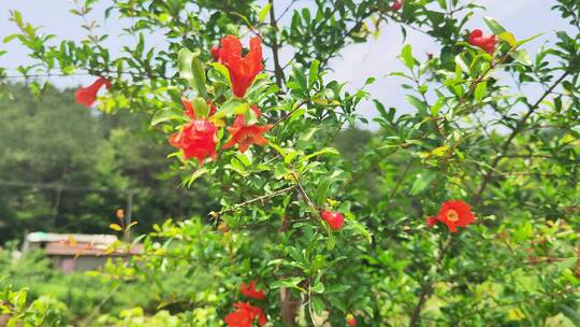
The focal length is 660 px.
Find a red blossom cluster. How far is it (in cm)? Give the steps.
Location: (241, 129)
Edges: (200, 165), (255, 38)
Size in the image = sqrt((255 - 200)^2 + (165 - 38)^2) = 138 px
Physical size ≈ 12.2 cm
Distance from the camera = focal length * physical size / size in the image = 660 * 12.2 / 138 = 58.3 cm
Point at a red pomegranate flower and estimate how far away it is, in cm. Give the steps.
Location: (240, 62)
Edges: (235, 37), (243, 96)
Size in the image = sqrt((243 - 235)^2 + (96 - 37)^2) = 60 px
Physical size ≈ 5.3 cm
Distance from the camera = focal length * physical size / size in the image = 660 * 5.3 / 60 = 58.3 cm
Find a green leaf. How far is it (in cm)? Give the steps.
Location: (192, 70)
Edges: (182, 48), (204, 97)
Size in the image = sqrt((204 - 182)^2 + (97 - 48)^2) = 54 px
Physical size ≈ 4.7 cm
Distance from the camera = focal length * physical size / size in the image = 660 * 4.7 / 54 = 57.4 cm
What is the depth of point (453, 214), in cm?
84.6
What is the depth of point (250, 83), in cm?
59.5
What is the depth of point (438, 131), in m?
0.770
